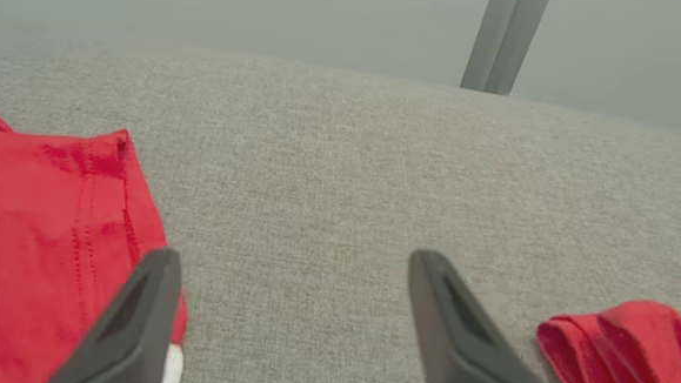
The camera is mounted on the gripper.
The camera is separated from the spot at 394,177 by 29 cm.
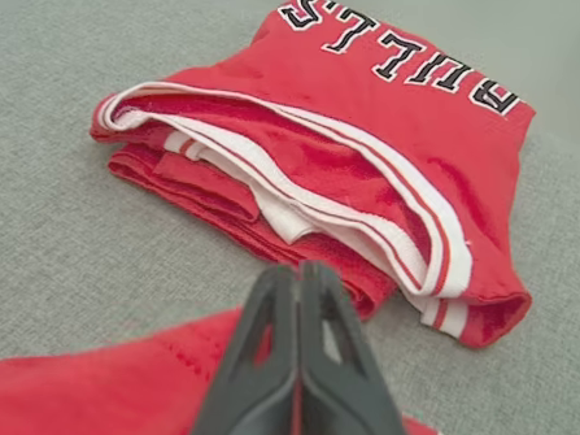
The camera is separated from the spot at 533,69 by 140 cm.
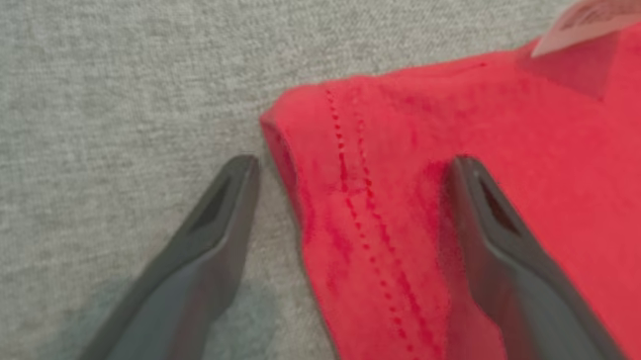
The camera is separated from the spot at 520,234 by 8 cm.
